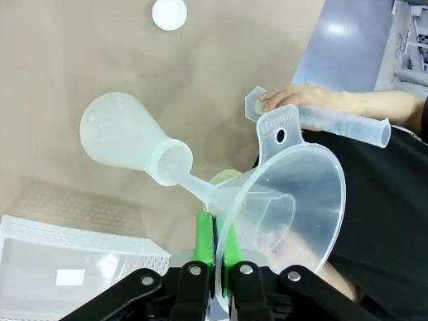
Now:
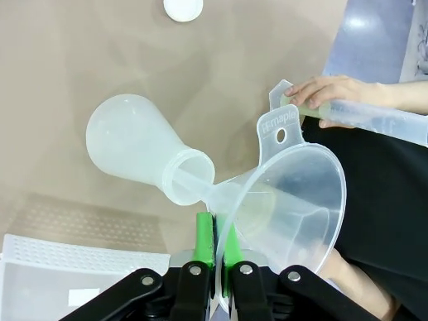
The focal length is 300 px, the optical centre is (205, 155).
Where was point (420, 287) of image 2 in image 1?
[380, 274]
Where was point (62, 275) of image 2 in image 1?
[52, 256]
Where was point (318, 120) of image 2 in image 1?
hidden
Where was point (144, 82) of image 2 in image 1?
[132, 82]
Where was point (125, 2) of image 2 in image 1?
[119, 11]
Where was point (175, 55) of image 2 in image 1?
[160, 59]
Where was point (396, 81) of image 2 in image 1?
[371, 88]
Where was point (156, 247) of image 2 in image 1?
[138, 232]
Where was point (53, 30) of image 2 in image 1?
[56, 33]
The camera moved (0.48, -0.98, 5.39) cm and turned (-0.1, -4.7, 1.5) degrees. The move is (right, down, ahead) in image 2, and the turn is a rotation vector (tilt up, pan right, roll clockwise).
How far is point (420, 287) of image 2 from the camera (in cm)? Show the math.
In image 1: (380, 274)
Lens distortion: too large to triangulate
Depth by eye ≈ 36.5 cm
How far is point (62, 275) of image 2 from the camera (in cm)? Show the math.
In image 1: (52, 256)
Lens distortion: too large to triangulate
Depth by eye ≈ 37.4 cm
